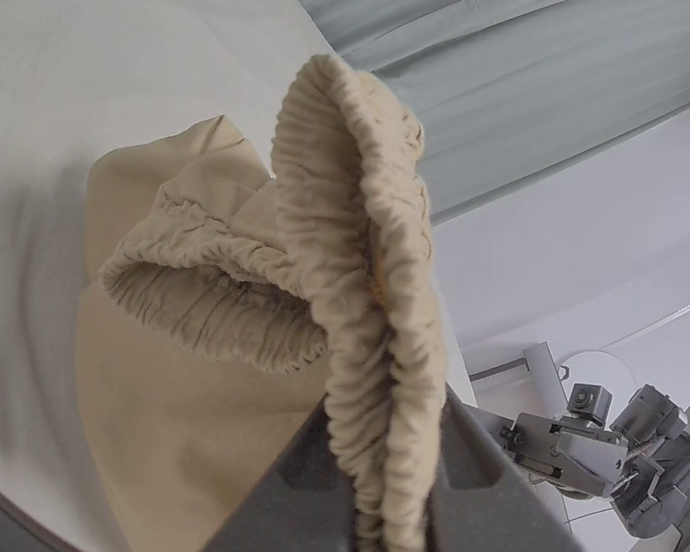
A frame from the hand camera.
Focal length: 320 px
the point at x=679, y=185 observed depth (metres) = 1.38
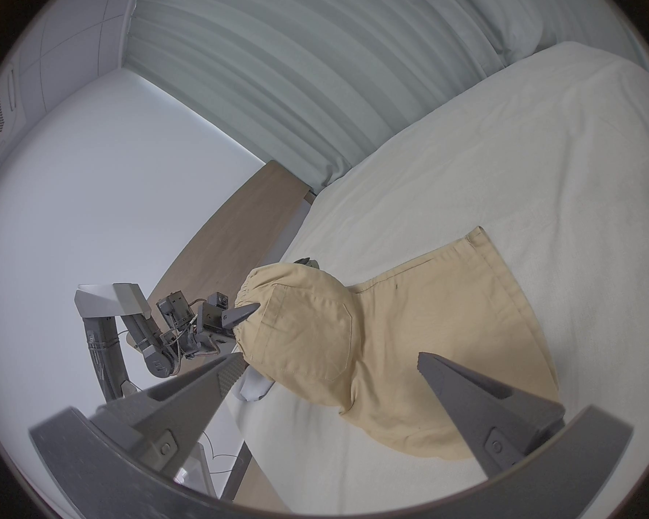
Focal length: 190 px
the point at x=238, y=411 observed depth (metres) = 0.46
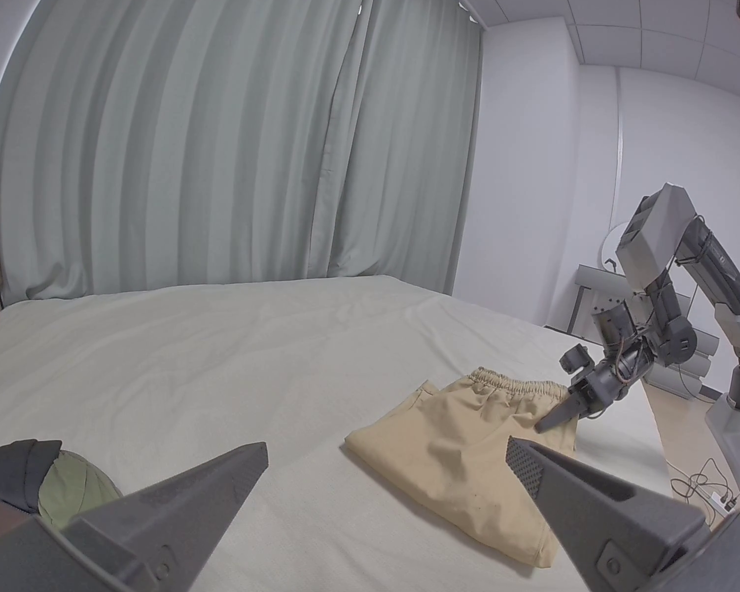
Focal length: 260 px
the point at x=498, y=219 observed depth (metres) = 1.96
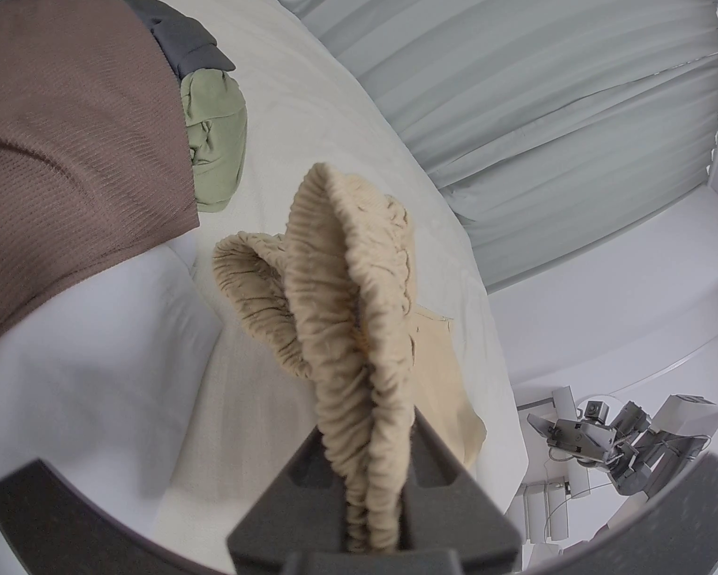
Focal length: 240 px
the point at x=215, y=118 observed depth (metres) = 0.15
